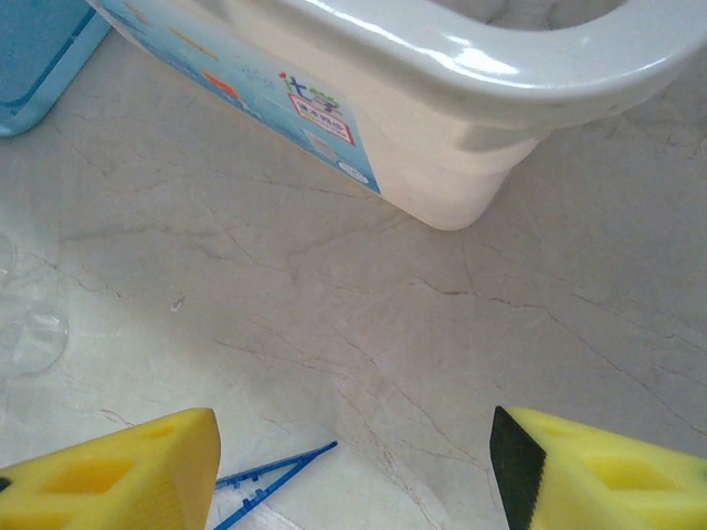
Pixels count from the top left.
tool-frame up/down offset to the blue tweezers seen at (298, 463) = 4.6 in down
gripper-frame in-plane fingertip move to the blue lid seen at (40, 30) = 8.8 in left and 3.5 in up
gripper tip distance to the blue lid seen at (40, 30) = 14.6 in
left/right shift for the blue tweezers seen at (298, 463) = 1.1 in left
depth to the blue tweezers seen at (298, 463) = 8.8 in
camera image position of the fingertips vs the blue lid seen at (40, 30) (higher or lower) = lower
